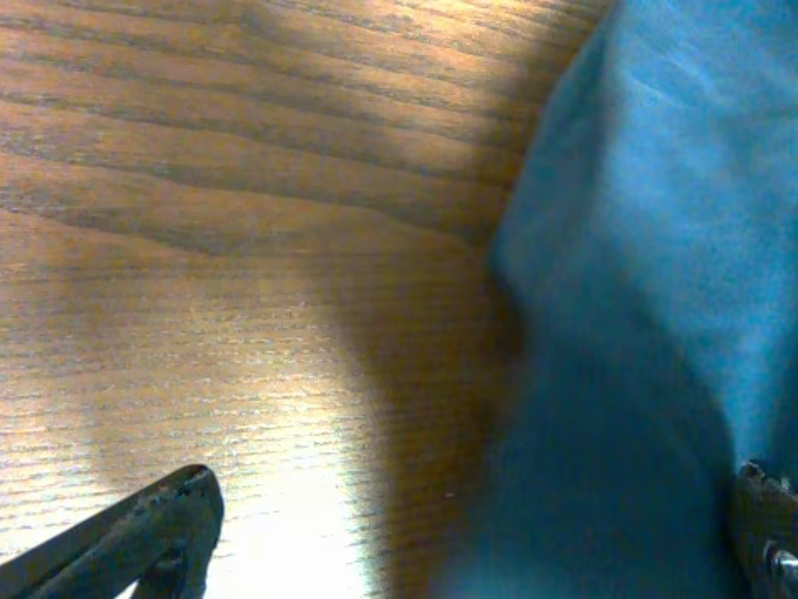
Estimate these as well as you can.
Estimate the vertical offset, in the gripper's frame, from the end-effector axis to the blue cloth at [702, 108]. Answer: Up 49 mm
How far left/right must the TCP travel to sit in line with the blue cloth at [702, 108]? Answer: Right 83 mm
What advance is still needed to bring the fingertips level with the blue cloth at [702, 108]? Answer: About 137 mm
